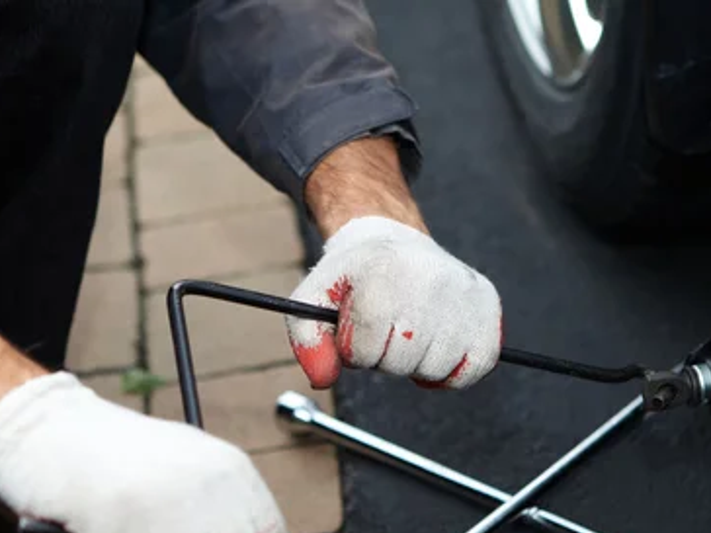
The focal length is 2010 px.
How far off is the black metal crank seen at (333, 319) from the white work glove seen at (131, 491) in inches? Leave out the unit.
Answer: 6.5
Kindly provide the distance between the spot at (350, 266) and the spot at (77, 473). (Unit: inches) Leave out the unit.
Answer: 7.6
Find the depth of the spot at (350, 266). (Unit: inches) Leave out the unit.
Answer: 39.9
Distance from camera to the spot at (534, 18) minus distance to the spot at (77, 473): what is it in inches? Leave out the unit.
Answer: 20.6
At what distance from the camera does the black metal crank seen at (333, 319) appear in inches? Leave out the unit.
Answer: 39.7
